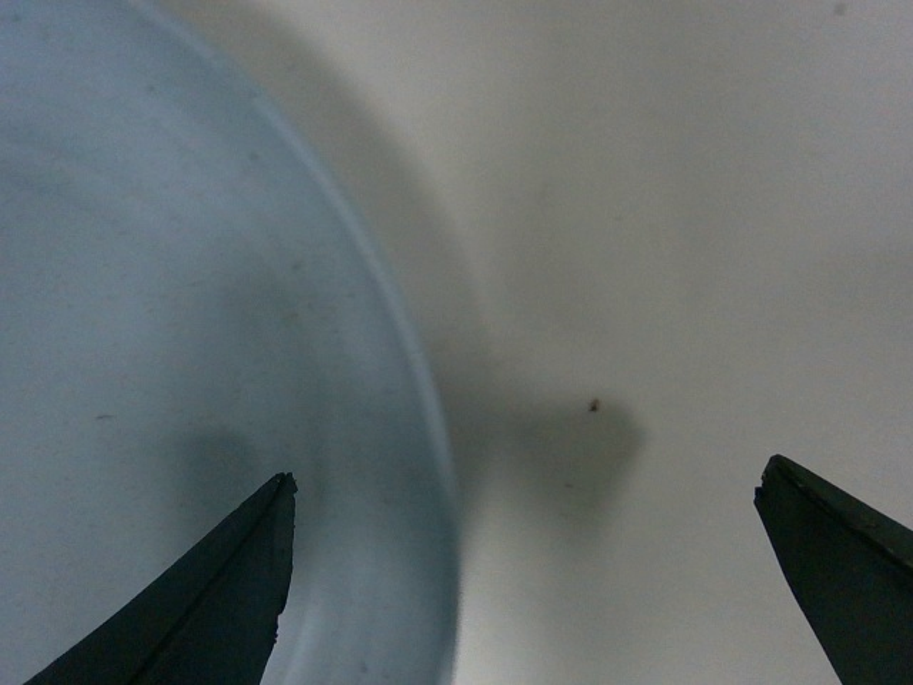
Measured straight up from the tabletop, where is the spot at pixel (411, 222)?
approximately 0.000 metres
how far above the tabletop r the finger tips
approximately 0.020 metres
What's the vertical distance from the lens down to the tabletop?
approximately 0.121 metres
